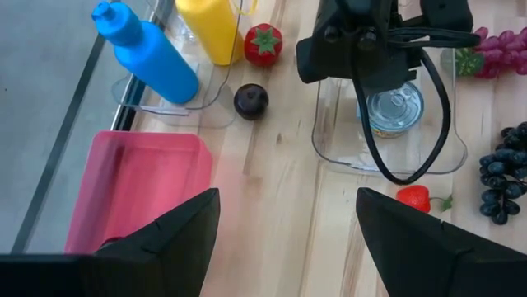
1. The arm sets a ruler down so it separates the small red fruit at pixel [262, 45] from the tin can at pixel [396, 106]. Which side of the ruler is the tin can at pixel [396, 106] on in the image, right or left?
Right.
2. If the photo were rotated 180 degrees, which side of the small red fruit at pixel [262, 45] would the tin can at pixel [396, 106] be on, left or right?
Left.
